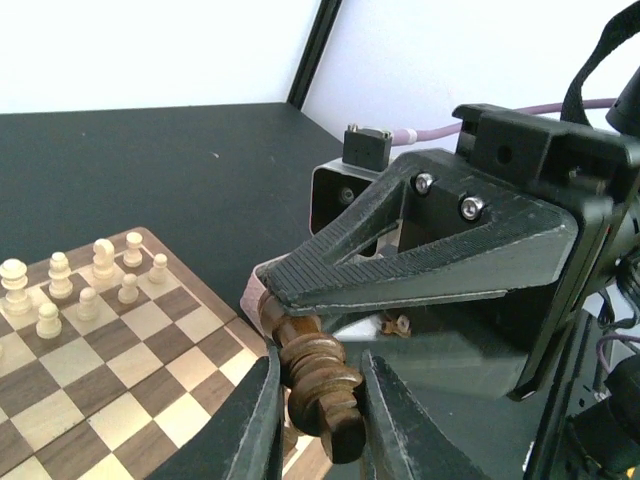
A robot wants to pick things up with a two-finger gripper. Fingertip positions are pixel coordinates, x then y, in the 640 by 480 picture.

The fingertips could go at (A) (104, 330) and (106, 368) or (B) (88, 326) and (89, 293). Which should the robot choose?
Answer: B

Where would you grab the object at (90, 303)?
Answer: [[73, 321], [101, 297]]

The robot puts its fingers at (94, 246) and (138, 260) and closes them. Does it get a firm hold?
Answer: No

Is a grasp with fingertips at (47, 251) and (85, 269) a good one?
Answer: No

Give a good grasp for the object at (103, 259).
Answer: [[87, 286], [118, 251]]

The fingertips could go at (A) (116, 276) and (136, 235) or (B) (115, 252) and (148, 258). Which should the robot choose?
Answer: B

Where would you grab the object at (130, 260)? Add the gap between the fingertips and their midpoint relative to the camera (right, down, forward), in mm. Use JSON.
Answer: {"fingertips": [[118, 241], [147, 269]], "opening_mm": 43, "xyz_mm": [-175, 12, 360]}

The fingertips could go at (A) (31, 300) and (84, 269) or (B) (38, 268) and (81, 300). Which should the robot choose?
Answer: B

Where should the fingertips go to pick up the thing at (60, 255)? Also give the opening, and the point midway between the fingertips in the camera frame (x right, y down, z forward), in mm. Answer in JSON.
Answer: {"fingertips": [[39, 264], [82, 304]], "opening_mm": 53, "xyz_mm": [-208, 33, 309]}

